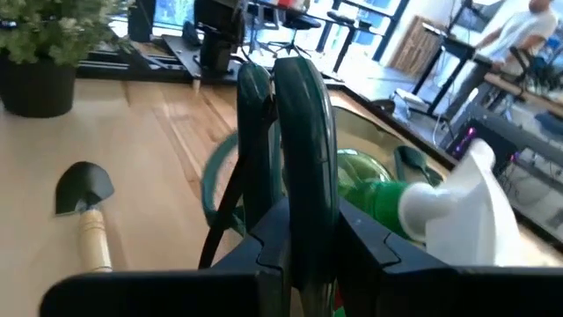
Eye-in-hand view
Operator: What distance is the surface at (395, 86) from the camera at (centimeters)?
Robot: 438.8 centimetres.
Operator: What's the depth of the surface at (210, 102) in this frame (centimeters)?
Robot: 48.5 centimetres.
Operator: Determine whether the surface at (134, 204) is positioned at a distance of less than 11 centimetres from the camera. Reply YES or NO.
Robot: NO.
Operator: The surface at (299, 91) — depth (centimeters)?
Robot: 7.7 centimetres.
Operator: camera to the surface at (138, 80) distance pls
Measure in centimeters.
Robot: 46.3 centimetres.
